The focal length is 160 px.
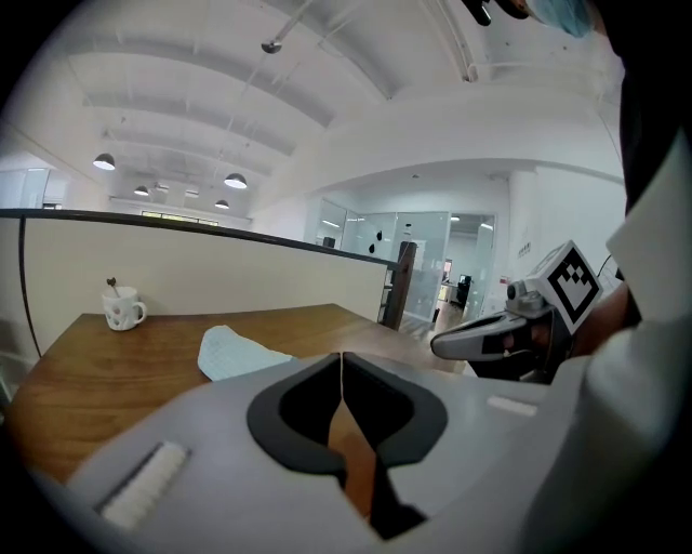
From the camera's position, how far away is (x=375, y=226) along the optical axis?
4.146m

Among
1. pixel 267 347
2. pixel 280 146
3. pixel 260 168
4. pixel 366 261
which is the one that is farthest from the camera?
pixel 260 168

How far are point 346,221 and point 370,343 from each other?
4.149 meters

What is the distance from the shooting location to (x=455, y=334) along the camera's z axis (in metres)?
0.143

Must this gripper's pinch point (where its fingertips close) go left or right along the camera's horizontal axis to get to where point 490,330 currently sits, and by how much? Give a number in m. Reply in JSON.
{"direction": "right", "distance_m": 0.131}

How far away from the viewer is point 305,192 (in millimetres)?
3115

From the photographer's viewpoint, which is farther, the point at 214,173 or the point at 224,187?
the point at 224,187

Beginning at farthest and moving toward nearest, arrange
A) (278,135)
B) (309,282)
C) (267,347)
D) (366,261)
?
(278,135)
(366,261)
(309,282)
(267,347)

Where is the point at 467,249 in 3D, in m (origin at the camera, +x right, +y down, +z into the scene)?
(3.144, -0.641, 3.516)

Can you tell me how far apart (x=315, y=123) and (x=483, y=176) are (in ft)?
11.755

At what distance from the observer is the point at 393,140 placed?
180.1cm

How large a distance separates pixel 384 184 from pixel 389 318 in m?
3.368

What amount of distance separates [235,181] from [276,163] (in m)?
1.523

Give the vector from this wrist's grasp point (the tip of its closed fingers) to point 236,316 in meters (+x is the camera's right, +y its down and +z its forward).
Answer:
(-0.360, 0.084, 0.363)

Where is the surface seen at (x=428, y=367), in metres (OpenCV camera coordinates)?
(0.229, 0.249, 0.374)

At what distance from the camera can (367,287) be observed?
1.055 meters

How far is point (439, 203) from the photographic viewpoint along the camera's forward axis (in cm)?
302.5

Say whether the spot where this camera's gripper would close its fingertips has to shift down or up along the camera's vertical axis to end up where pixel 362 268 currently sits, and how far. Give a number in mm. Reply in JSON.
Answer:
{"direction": "up", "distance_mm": 89}

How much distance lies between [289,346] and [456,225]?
468.4 cm

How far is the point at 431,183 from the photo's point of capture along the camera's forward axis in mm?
3049

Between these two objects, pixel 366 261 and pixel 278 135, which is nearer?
pixel 366 261

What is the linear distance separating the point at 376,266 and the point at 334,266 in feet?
1.326

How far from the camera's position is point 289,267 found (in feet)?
2.067

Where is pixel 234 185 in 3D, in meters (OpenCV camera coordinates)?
(-2.451, -2.007, 2.995)

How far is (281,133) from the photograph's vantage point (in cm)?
281.4

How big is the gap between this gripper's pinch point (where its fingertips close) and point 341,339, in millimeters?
395

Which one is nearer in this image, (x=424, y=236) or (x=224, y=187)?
(x=424, y=236)
